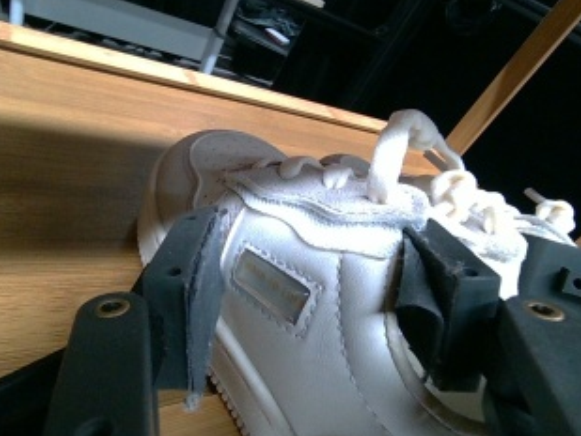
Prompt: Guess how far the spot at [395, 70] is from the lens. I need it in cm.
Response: 140.3

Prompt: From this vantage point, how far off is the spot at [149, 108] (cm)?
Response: 21.6

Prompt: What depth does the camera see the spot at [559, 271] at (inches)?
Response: 5.5

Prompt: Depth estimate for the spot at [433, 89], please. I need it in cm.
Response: 130.9

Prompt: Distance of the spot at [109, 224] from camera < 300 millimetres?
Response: Yes.

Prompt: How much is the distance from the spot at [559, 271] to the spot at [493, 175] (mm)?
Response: 1075

